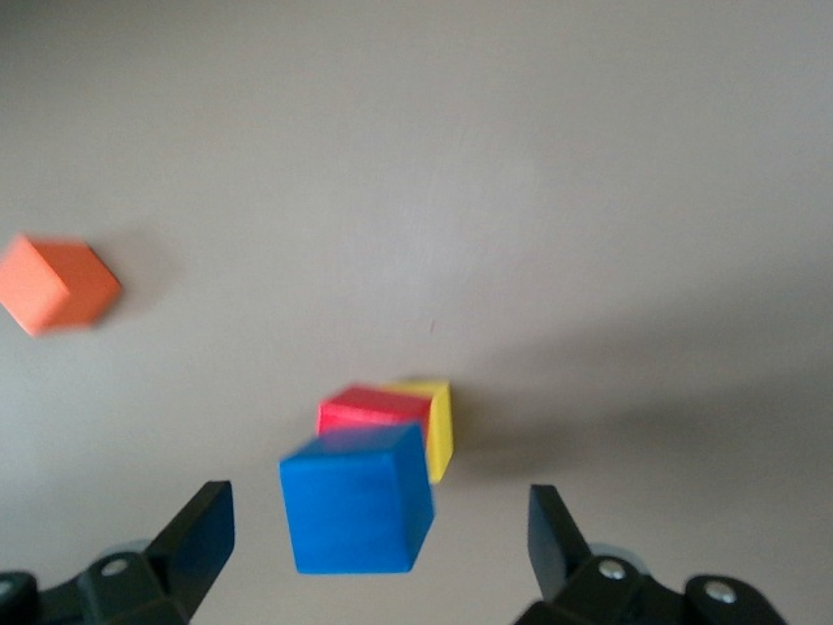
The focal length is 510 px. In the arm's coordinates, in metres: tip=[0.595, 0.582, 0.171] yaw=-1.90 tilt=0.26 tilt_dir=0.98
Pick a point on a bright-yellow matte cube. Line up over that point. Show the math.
Bright-yellow matte cube: at (437, 389)
Where the gripper would land: (467, 392)
Gap right in the picture ~ -0.014 m
Gap up in the picture ~ 0.007 m
Picture right, in the arm's axes = (cos(yaw), sin(yaw)) = (cos(-1.90), sin(-1.90)) = (-0.323, -0.946)
Picture up, in the arm's axes = (-sin(yaw), cos(yaw)) = (0.946, -0.323)
Move = gap right * picture right + gap up * picture up = -0.014 * (-0.323, -0.946) + 0.007 * (0.946, -0.323) = (0.011, 0.011) m
New position = tip + move = (0.595, 0.582) + (0.011, 0.011) = (0.606, 0.593) m
Length of the move = sqrt(0.011**2 + 0.011**2) = 0.016 m
Already lined up (within 0.02 m)? 0.016 < 0.02, so yes
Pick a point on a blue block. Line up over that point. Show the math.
Blue block: at (357, 488)
Where the gripper would land: (467, 392)
Gap right in the picture ~ -0.023 m
Gap up in the picture ~ -0.011 m
Picture right, in the arm's axes = (cos(yaw), sin(yaw)) = (cos(-1.90), sin(-1.90)) = (-0.323, -0.946)
Picture up, in the arm's axes = (-sin(yaw), cos(yaw)) = (0.946, -0.323)
Move = gap right * picture right + gap up * picture up = -0.023 * (-0.323, -0.946) + (-0.011) * (0.946, -0.323) = (-0.003, 0.025) m
New position = tip + move = (0.595, 0.582) + (-0.003, 0.025) = (0.592, 0.607) m
Length of the move = sqrt((-0.003)**2 + 0.025**2) = 0.025 m
Already lined up (within 0.02 m)? 0.025 >= 0.02, so no
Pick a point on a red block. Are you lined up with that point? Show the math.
Red block: at (359, 406)
Where the gripper would land: (467, 392)
Gap right in the picture ~ -0.043 m
Gap up in the picture ~ 0.009 m, after correcting for the viewing angle (in raw pixels, the point is below the landing spot)
Picture right, in the arm's axes = (cos(yaw), sin(yaw)) = (cos(-1.90), sin(-1.90)) = (-0.323, -0.946)
Picture up, in the arm's axes = (-sin(yaw), cos(yaw)) = (0.946, -0.323)
Move = gap right * picture right + gap up * picture up = -0.043 * (-0.323, -0.946) + 0.009 * (0.946, -0.323) = (0.022, 0.038) m
New position = tip + move = (0.595, 0.582) + (0.022, 0.038) = (0.617, 0.620) m
Length of the move = sqrt(0.022**2 + 0.038**2) = 0.044 m
Lined up (within 0.02 m)? 0.044 >= 0.02, so no
